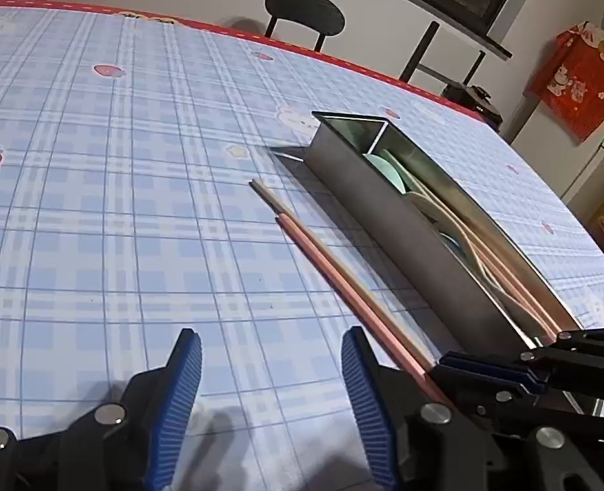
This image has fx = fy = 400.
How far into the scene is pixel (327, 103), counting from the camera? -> 17 in.
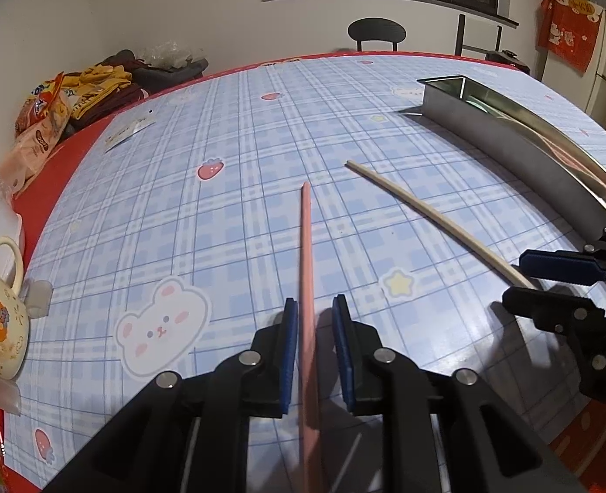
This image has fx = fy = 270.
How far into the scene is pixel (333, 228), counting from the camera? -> 6 in.
